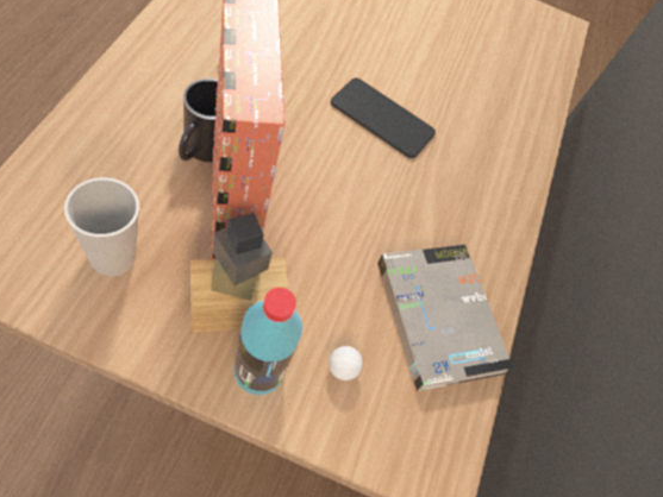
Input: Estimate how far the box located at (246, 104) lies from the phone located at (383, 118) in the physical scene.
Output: 45.5 cm
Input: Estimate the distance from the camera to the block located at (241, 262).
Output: 61.3 cm
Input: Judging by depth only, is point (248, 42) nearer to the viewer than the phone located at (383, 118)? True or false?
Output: true
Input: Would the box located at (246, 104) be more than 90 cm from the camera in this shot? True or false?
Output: false
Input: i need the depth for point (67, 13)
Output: 220.1 cm
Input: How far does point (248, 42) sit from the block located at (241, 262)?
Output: 20.9 cm
